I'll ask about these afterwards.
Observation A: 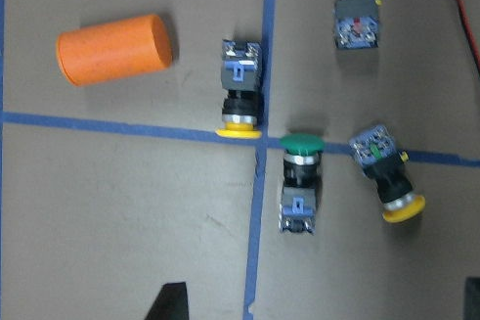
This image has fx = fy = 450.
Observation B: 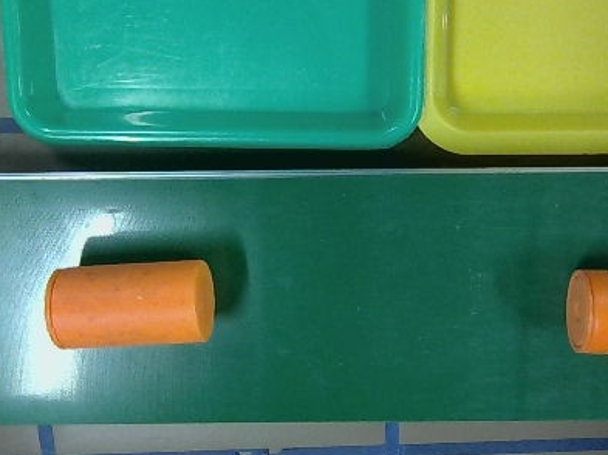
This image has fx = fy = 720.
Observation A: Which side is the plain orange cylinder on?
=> left
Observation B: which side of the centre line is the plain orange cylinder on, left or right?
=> left
